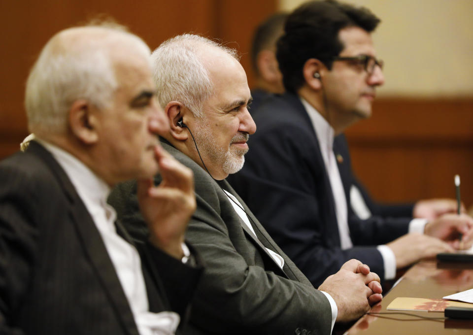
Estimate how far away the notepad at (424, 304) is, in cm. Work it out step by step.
Edges: (389, 303), (472, 306)
Physical size across the line of sight ≈ 12.6 cm
Size in pixels = √((472 - 389)² + (306 - 303)²) = 83 px
Focal length ≈ 2700 px
Distance = focal length · physical size / size in pixels = 2700 · 12.6 / 83 = 409.9 cm
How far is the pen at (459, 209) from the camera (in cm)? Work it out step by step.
Edges: (458, 174), (460, 241)
Physical size across the line of sight ≈ 11.6 cm
Size in pixels = √((460 - 458)² + (241 - 174)²) = 67 px
Distance = focal length · physical size / size in pixels = 2700 · 11.6 / 67 = 467.5 cm
